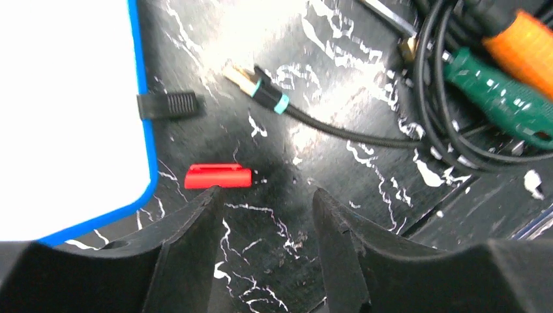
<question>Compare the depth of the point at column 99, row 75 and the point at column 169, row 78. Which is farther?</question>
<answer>The point at column 169, row 78</answer>
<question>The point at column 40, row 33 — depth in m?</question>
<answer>0.109 m</answer>
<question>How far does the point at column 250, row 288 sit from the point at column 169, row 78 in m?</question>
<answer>0.157 m</answer>
